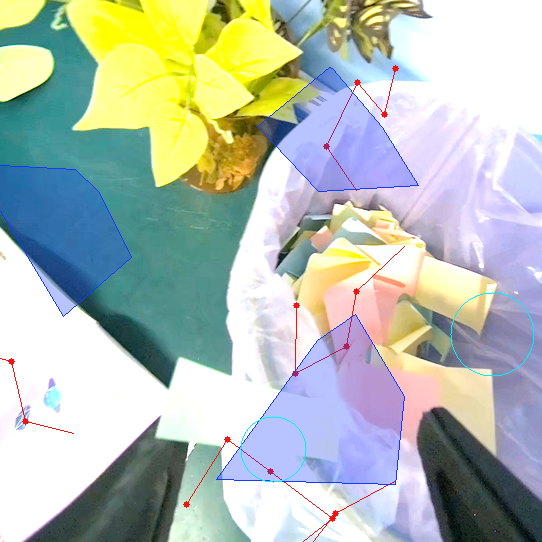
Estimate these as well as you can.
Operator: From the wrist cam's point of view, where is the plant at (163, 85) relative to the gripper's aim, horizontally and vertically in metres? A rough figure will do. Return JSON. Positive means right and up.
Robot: {"right_m": -0.09, "up_m": 0.09}
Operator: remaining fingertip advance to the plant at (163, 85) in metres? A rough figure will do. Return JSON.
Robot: {"estimate_m": 0.15}
